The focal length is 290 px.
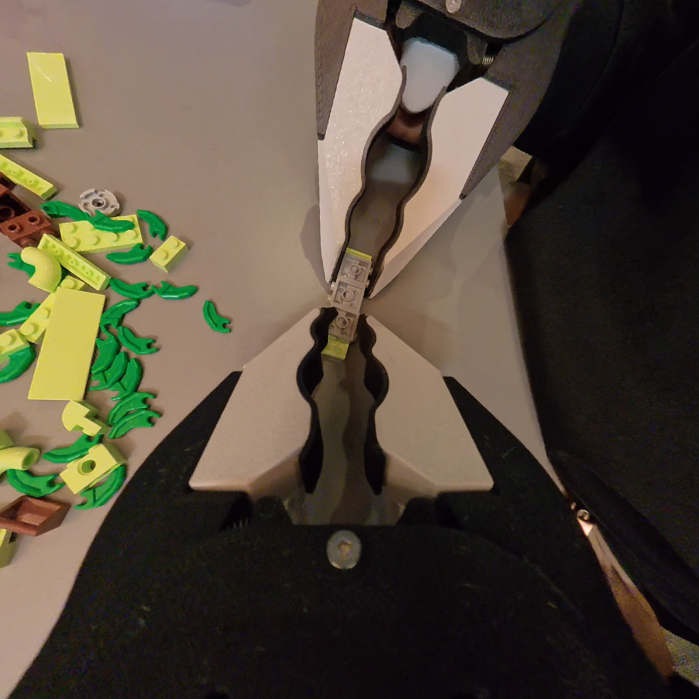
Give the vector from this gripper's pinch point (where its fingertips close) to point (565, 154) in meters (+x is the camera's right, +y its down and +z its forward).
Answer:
(0.170, -0.140, 0.079)

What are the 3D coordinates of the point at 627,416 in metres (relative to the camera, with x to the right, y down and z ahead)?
(0.139, 0.033, 0.146)

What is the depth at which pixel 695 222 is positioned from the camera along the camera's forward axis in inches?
5.78

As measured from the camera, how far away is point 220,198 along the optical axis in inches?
6.47

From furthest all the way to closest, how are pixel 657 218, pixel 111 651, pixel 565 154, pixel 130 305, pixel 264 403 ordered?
1. pixel 565 154
2. pixel 657 218
3. pixel 130 305
4. pixel 264 403
5. pixel 111 651

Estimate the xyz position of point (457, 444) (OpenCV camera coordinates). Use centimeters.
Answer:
(2.7, 2.4, 7.3)

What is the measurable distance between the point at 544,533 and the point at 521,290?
0.169 meters

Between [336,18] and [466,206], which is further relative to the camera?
[466,206]

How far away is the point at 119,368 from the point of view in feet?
0.423

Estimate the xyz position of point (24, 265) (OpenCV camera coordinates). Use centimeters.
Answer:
(-14.4, -3.7, 13.0)

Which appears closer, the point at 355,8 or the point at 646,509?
the point at 355,8

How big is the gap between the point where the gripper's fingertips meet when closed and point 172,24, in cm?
22.7

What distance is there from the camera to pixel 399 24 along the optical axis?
0.363 ft

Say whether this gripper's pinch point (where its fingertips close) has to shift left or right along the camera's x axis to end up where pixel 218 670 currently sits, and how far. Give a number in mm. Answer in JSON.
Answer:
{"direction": "left", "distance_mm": 17}

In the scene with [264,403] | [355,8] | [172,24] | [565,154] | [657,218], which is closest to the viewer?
[264,403]

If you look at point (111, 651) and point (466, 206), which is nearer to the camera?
point (111, 651)

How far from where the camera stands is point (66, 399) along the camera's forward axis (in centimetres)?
12.1

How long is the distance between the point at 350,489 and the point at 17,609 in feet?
0.415

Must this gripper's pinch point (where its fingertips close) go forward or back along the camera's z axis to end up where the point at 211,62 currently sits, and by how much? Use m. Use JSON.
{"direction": "forward", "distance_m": 0.035}

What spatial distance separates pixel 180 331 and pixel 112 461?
6.0cm

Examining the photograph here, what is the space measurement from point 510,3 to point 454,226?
4.04 inches

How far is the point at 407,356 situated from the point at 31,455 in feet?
0.494

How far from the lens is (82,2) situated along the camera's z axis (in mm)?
176

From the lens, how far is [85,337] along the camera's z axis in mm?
128

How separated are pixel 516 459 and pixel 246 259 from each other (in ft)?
0.494

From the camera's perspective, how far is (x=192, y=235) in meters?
0.155

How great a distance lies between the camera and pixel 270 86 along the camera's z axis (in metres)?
0.193
